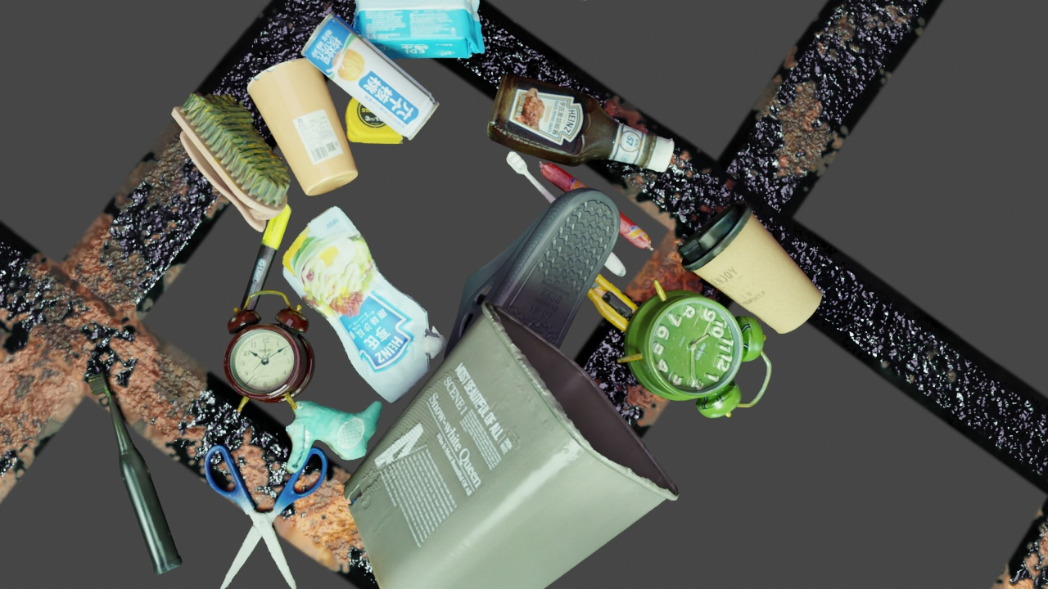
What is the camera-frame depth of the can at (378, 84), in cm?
75.6
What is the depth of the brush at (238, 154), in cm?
77.0
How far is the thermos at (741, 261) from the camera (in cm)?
77.7
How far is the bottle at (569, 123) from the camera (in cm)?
80.1
